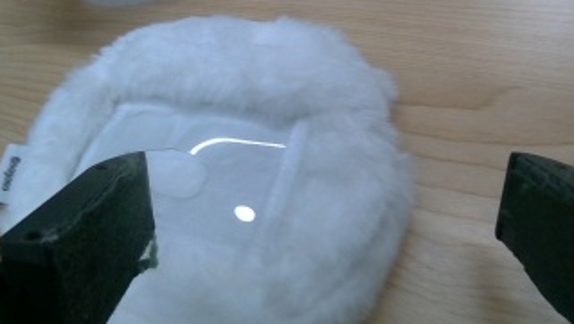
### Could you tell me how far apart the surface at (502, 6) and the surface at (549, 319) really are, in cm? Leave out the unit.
12.5

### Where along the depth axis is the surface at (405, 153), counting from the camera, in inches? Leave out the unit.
5.5

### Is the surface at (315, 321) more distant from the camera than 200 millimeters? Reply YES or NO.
NO.

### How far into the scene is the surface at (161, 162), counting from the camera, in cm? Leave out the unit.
15.9

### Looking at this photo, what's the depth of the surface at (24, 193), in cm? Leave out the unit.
16.0

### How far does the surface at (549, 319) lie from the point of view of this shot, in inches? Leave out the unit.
4.2

